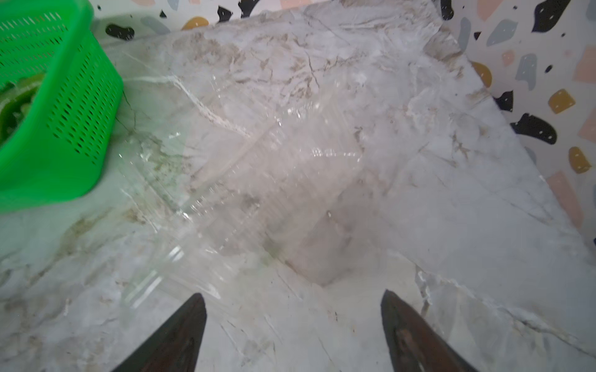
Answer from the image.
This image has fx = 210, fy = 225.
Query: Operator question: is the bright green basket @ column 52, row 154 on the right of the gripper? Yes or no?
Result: no
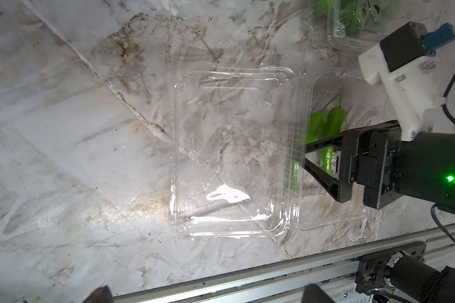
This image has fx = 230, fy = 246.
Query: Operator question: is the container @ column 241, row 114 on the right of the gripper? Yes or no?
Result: yes
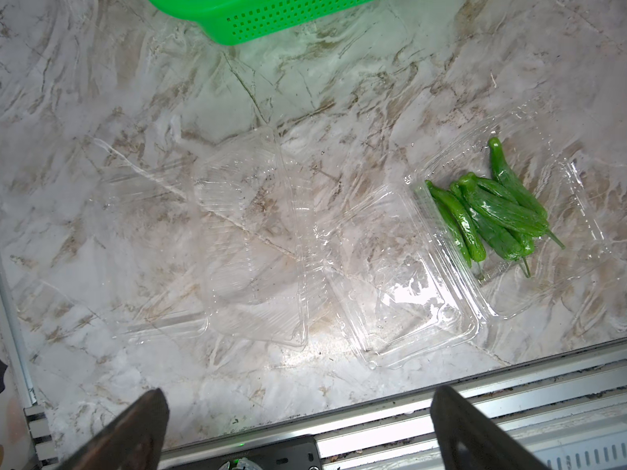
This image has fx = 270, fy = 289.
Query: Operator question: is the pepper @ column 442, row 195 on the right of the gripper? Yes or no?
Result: yes
